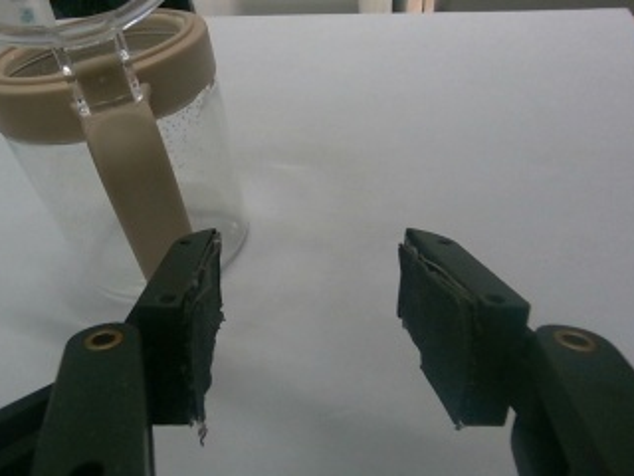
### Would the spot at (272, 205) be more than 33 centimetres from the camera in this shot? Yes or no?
no

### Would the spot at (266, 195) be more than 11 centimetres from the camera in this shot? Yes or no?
yes

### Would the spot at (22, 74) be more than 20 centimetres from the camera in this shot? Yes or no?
no

